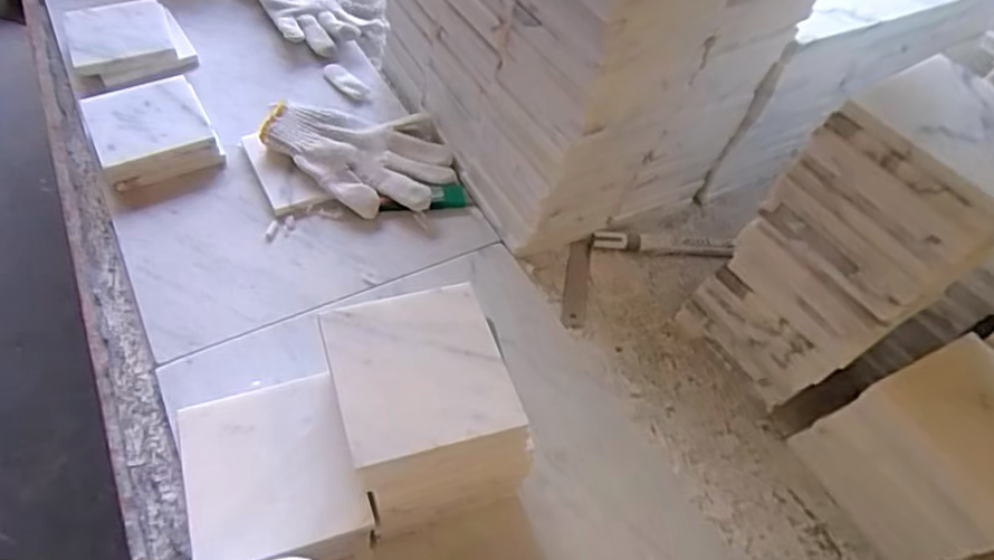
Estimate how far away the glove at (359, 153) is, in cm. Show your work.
Edges: (258, 138), (452, 156)
Actual span across the line of sight: about 18.2 cm
Apparent span = sqrt((452 - 258)^2 + (156 - 138)^2) = 195 px
Focal length: about 690 px
Depth = focal length * actual span / apparent span = 690 * 18.2 / 195 = 64.4 cm
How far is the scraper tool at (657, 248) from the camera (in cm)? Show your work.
Edges: (562, 323), (731, 245)
Actual span across the line of sight: about 16.6 cm
Apparent span = sqrt((731 - 562)^2 + (323 - 245)^2) = 186 px
Depth = focal length * actual span / apparent span = 690 * 16.6 / 186 = 61.6 cm
